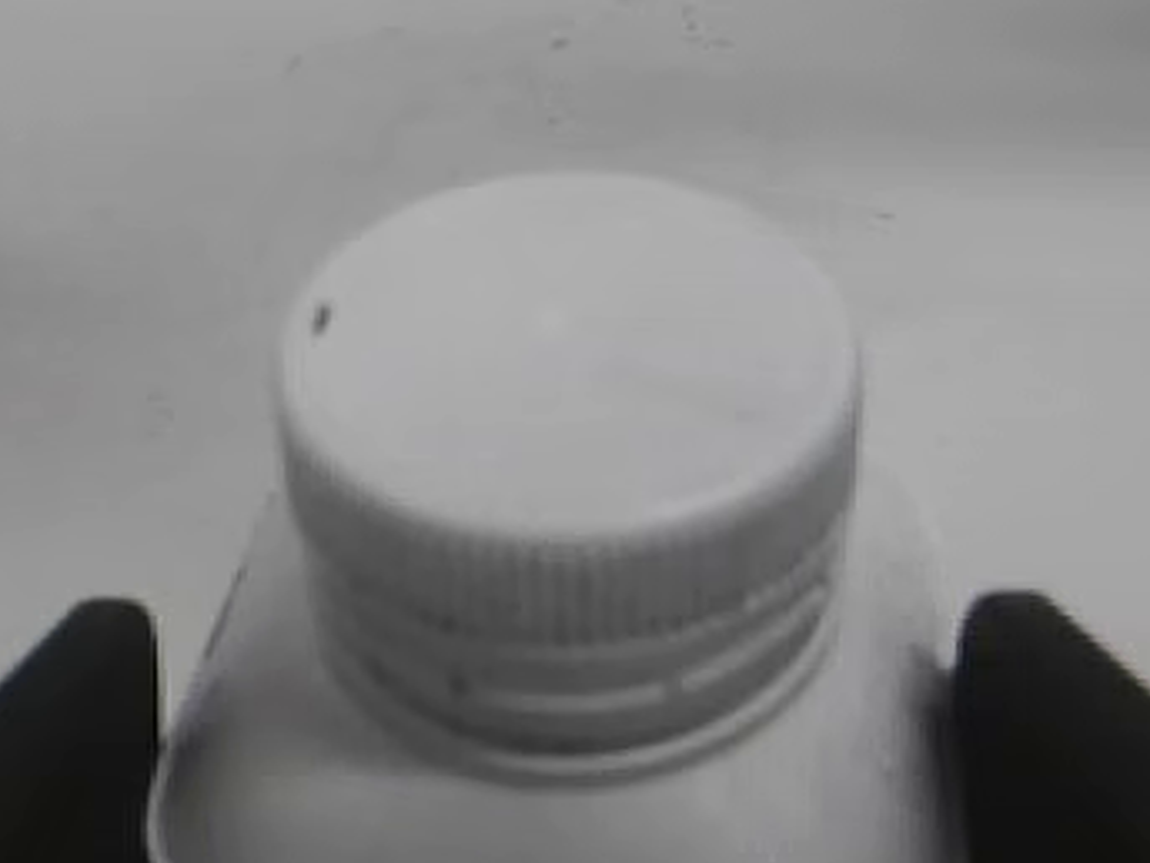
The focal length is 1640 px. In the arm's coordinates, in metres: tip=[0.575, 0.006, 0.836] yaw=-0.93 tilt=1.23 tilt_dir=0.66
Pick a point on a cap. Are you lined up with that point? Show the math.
Cap: pixel (573, 406)
Spot straight below the gripper: (559, 725)
Gap right in the picture ≈ 0.002 m
Gap up in the picture ≈ -0.003 m
Picture right, in the arm's axes = (cos(yaw), sin(yaw)) = (cos(-0.93), sin(-0.93)) = (0.598, -0.802)
Picture up, in the arm's axes = (-sin(yaw), cos(yaw)) = (0.802, 0.598)
Move = gap right × picture right + gap up × picture up = 0.002 × (0.598, -0.802) + (-0.003) × (0.802, 0.598) = (-0.001, -0.003) m
Goal = tip + move = (0.575, 0.006) + (-0.001, -0.003) = (0.574, 0.003) m
Distance to move = √((-0.001)² + (-0.003)²) = 0.003 m
Lined up (within 0.02 m)? 0.003 < 0.02, so yes
